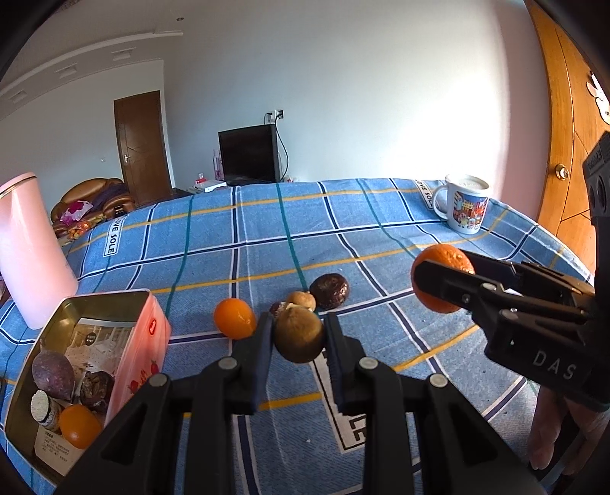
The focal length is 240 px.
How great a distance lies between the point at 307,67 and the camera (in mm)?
1132

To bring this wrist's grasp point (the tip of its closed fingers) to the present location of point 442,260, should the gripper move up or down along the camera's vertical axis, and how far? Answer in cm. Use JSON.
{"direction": "up", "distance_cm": 3.5}

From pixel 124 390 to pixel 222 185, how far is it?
214.2 centimetres

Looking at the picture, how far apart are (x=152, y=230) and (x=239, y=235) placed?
6.17 inches

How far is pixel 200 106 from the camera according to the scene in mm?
2189

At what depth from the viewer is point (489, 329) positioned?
2.62 inches

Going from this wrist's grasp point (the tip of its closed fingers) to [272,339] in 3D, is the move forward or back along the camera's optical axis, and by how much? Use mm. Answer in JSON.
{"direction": "back", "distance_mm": 26}

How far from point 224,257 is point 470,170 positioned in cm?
117.3

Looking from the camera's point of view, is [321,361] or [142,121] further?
[142,121]

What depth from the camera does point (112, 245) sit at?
12.33 inches

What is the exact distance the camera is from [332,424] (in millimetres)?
126

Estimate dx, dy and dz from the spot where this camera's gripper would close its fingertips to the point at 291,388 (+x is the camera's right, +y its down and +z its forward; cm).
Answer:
(-0.5, 5.9, 2.1)

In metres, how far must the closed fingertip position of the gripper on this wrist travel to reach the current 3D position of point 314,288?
0.097

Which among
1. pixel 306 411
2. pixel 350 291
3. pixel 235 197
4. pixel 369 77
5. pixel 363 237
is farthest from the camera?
pixel 369 77

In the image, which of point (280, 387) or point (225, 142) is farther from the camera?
point (225, 142)

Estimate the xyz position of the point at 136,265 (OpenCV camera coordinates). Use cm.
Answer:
(-24.9, 0.7, 29.7)

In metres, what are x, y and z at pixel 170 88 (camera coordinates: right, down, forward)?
(-2.107, -2.834, 2.613)

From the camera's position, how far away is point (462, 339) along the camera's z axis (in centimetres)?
16.9

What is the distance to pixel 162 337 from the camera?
0.178 m

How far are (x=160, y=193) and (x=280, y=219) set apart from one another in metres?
4.409

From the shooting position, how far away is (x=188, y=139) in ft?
9.048

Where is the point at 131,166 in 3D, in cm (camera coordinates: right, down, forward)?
(-295.5, -165.4, 309.2)

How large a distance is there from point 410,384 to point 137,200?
15.129ft

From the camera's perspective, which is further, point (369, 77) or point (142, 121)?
point (142, 121)

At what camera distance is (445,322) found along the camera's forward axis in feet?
0.625

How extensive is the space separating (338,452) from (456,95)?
129.7 cm

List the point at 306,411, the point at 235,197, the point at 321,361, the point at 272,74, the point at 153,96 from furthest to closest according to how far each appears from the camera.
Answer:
the point at 153,96 → the point at 272,74 → the point at 235,197 → the point at 321,361 → the point at 306,411
